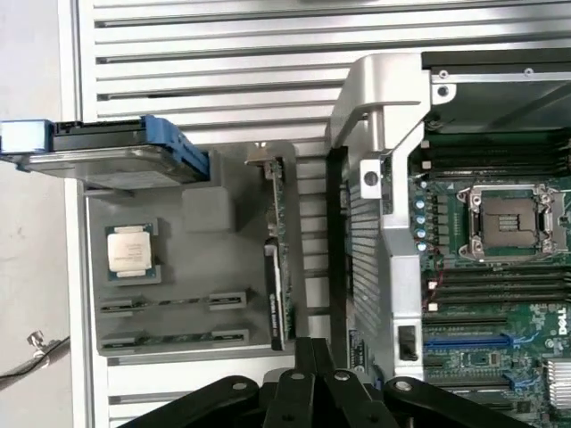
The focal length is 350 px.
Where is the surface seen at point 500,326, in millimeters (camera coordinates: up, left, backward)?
(-109, -215, -347)

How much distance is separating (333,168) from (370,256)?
0.438 ft

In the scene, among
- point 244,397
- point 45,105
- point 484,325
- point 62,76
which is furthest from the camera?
point 45,105

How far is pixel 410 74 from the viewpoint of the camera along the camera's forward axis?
0.663 ft

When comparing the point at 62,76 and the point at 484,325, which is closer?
the point at 484,325

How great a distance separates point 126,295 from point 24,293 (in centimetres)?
115.9

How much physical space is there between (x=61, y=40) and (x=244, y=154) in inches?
9.30

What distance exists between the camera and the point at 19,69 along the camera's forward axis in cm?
125.2

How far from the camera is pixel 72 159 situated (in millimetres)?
218

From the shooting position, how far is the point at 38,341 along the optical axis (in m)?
0.54

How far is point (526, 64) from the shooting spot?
20.3 centimetres

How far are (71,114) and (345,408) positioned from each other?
407mm

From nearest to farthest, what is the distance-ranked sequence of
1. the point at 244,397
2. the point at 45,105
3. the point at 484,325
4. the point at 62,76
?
the point at 244,397 < the point at 484,325 < the point at 62,76 < the point at 45,105

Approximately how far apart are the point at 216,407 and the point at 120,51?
0.40 meters

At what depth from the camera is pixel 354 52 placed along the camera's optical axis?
382 millimetres

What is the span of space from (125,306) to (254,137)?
214mm

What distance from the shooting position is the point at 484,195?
1.155ft

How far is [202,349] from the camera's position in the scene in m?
0.37

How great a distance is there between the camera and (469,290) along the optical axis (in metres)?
0.35

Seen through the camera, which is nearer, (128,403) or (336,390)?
(336,390)

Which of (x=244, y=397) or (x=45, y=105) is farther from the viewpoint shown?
(x=45, y=105)

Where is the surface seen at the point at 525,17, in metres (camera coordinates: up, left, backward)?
(0.217, -0.259, -0.375)

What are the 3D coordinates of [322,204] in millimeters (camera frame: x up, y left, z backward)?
(14, -40, -376)
